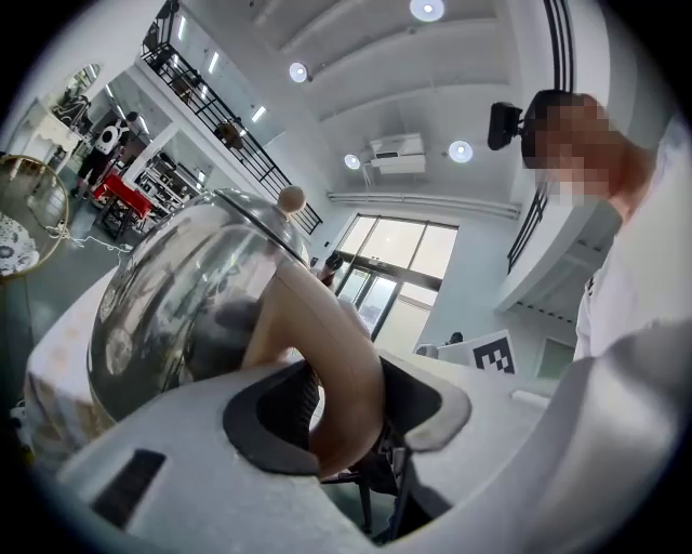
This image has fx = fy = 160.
The spot at pixel (274,134) and the spot at pixel (476,158) differ in depth, and the closer of them is the spot at pixel (476,158).
The range from the camera to the spot at pixel (439,177) is 4.16 meters.
Of the spot at pixel (410,173) and the spot at pixel (482,277), the one sitting further away is the spot at pixel (410,173).
From where the picture was taken, the spot at pixel (292,147) is about 4.48 meters away.
The scene depth at the spot at pixel (368,143) is 4.42 meters.
